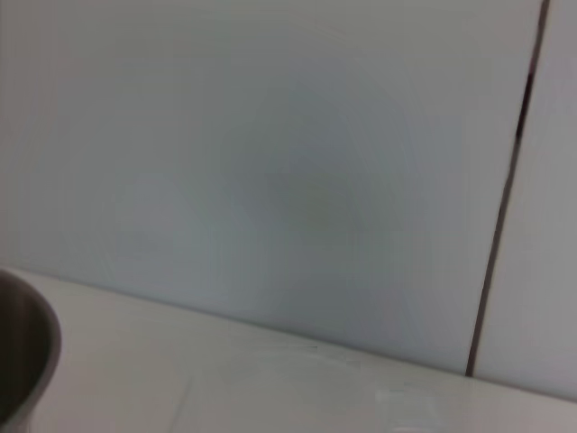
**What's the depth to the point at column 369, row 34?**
35.1 cm.

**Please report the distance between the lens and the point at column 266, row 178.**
39.0 cm.

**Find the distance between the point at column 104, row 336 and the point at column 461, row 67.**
30.0 cm.

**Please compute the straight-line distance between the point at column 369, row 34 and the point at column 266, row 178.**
11.8 cm.

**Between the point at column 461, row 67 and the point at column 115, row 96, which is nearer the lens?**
The point at column 461, row 67.

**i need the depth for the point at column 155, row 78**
39.8 cm.

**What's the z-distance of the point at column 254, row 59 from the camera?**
37.5 cm.

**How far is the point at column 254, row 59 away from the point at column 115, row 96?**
11.4 cm.

